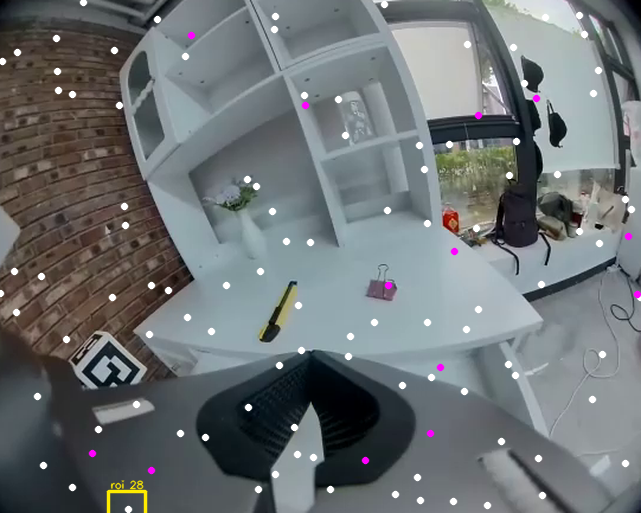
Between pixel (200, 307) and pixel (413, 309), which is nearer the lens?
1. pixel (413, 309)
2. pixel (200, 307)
1
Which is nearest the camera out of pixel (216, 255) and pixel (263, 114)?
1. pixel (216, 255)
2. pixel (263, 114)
2
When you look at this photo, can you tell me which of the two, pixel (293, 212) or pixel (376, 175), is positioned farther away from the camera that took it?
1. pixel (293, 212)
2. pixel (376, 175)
1
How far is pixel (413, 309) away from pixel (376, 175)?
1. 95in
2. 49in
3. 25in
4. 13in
3
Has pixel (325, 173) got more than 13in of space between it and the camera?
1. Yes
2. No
1
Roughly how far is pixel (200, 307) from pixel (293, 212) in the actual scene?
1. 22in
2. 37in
1
